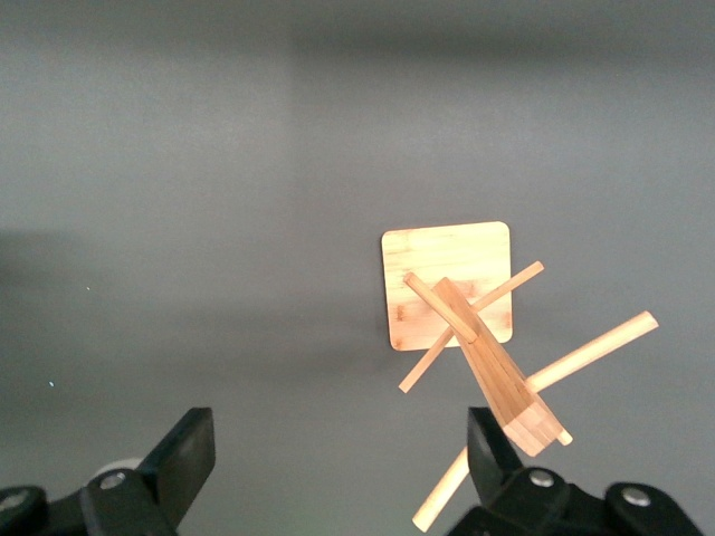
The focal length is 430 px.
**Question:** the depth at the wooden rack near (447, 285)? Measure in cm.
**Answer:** 52.7 cm

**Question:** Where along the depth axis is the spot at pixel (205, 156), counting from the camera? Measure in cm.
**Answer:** 55.1 cm

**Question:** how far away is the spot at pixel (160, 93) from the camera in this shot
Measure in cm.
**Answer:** 54.0 cm

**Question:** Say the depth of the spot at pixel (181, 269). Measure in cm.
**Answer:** 57.9 cm

